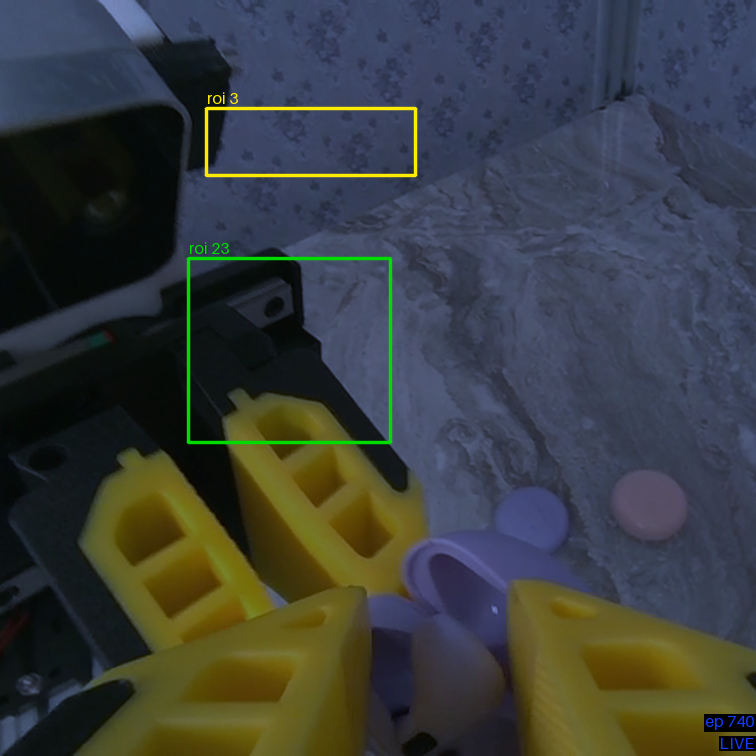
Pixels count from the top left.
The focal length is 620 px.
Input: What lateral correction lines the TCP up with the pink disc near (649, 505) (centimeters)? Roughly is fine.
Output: 14 to the right
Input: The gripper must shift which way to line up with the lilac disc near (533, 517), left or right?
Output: right
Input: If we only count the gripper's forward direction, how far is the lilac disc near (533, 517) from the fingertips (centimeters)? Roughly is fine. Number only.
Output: 26
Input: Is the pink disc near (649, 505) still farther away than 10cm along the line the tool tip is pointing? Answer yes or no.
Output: Yes.
